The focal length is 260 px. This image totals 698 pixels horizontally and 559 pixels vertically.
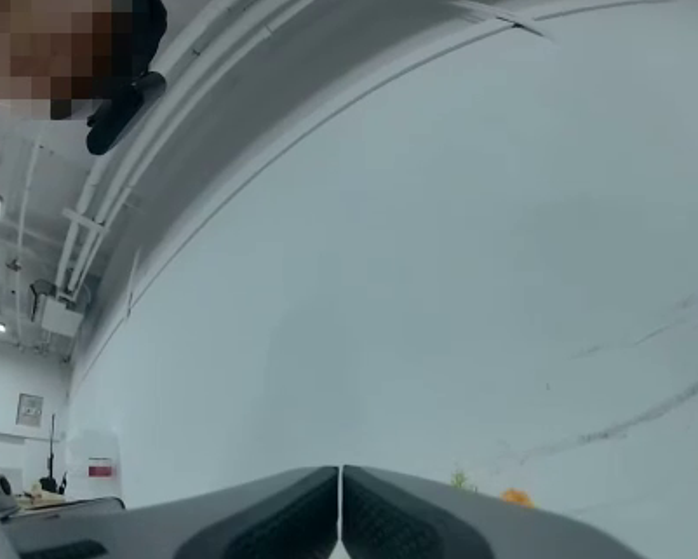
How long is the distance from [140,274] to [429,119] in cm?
186.2

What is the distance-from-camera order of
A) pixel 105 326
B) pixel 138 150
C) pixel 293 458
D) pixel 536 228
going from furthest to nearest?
pixel 105 326, pixel 138 150, pixel 293 458, pixel 536 228

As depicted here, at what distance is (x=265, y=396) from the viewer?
1.738 feet

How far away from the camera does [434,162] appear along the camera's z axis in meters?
0.546

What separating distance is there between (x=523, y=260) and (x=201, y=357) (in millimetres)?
862

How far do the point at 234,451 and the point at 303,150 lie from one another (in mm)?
926

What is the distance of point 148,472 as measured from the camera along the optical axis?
691 mm

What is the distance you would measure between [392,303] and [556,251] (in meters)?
0.278

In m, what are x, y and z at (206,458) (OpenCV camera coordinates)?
(-0.398, 0.476, 0.555)

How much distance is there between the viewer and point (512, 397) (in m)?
0.298

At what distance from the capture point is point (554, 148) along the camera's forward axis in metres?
0.414

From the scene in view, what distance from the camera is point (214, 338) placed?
72.5cm

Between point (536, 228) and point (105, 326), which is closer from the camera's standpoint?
point (536, 228)

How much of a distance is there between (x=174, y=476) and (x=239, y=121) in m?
1.953

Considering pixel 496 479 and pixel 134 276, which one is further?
pixel 134 276

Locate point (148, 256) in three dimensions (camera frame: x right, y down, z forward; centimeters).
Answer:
(-134.6, -20.8, 154.9)

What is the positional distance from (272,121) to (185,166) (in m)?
1.078

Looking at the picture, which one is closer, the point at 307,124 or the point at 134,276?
the point at 307,124

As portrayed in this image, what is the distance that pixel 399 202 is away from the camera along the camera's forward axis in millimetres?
549

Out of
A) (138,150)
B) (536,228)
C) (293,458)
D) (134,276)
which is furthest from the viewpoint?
(134,276)

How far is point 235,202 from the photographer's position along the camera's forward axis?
39.17 inches

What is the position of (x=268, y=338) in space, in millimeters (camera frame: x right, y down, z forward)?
(-191, 136, 594)

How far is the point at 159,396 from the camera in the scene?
815 millimetres
